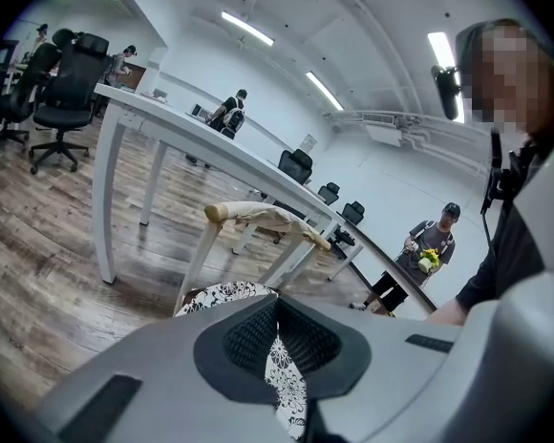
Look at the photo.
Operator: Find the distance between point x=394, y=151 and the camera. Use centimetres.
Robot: 278.6 centimetres.
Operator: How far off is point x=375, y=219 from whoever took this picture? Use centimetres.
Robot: 276.8 centimetres.
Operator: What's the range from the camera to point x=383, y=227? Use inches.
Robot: 101.8 inches.
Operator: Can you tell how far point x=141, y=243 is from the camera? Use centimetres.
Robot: 69.9 centimetres.
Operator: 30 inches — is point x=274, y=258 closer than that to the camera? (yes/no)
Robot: No.
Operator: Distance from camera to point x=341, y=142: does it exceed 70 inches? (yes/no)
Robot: Yes.
